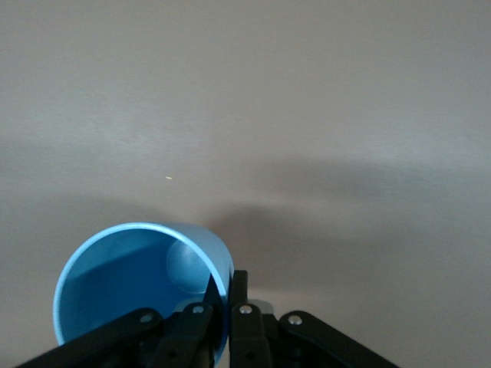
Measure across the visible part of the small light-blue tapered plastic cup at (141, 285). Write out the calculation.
Physical size ≈ 7.2 cm
Edges: (60, 276), (227, 295)
Size in pixels = √((227 − 60)² + (295 − 276)²) = 168 px
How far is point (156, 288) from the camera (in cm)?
19.6
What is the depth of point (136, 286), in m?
0.177
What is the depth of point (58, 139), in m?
0.259
